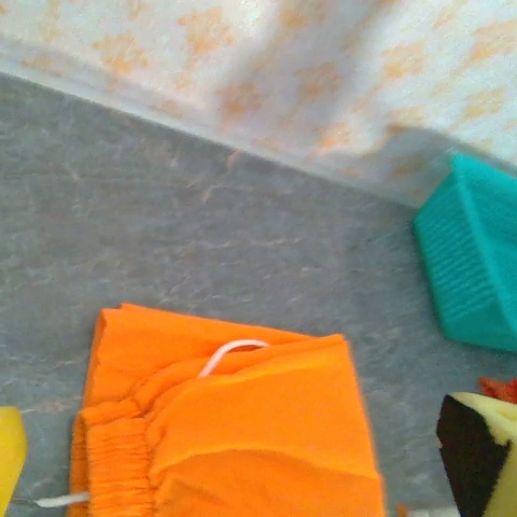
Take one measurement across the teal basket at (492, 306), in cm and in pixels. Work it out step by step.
Physical size: about 24.3 cm
Edges: (493, 169), (493, 347)
Apparent size = 347 - 169 = 178 px
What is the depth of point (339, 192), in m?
0.581
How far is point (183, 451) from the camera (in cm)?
28.1
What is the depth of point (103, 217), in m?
0.394
